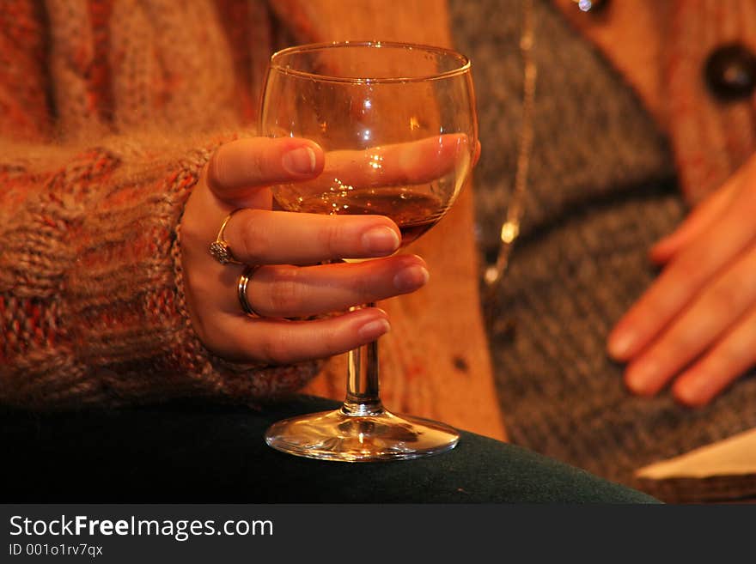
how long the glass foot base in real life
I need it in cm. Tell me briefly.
About 6.5 centimetres, I think.

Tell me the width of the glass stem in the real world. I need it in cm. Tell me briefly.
Best guess: 1.1 centimetres.

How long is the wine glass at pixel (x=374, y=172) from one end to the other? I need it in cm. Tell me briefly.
around 13.5 centimetres

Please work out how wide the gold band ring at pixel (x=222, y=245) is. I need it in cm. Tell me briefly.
Around 1.7 centimetres, I'd say.

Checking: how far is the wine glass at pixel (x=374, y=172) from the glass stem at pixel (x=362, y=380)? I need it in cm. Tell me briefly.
My estimate is 7.5 centimetres.

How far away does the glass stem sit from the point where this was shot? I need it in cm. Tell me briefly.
Approximately 52.4 centimetres.

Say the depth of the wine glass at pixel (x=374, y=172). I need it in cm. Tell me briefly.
Approximately 49.3 centimetres.

